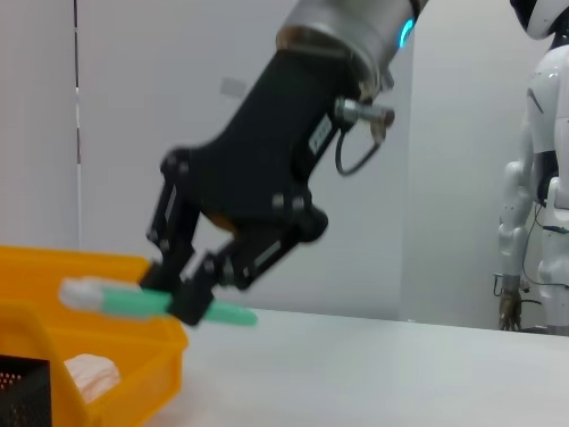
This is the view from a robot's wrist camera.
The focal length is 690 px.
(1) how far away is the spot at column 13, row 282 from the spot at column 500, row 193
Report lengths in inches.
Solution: approximately 87.7 inches
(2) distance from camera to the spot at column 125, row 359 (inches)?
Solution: approximately 19.6 inches
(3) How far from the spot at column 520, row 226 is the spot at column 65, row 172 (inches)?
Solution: approximately 69.0 inches
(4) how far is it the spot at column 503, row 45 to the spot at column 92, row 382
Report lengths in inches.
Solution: approximately 90.1 inches
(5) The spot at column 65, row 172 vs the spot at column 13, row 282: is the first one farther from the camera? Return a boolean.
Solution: true
